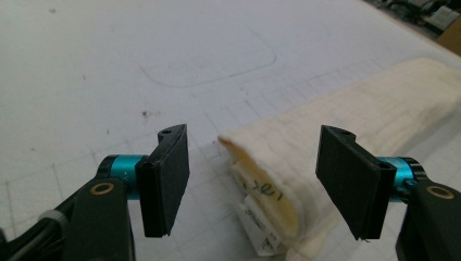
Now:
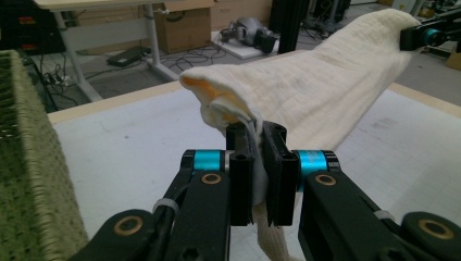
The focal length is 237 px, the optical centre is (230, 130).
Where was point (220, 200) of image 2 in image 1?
on the gripper
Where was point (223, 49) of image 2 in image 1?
out of view
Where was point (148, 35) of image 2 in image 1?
out of view
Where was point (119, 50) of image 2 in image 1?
out of view
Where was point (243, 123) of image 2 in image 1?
moved
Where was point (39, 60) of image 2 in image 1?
out of view
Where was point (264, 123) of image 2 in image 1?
moved
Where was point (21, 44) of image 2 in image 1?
out of view
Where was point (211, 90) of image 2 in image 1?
moved
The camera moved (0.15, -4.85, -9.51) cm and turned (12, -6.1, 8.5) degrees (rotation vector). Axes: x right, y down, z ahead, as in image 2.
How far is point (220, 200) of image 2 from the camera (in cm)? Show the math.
Match in image 1: it moves with the camera, so can't triangulate
Estimated depth ≈ 6.1 cm
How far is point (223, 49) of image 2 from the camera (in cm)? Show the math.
Match in image 1: out of view, so can't triangulate
Estimated depth ≈ 249.2 cm
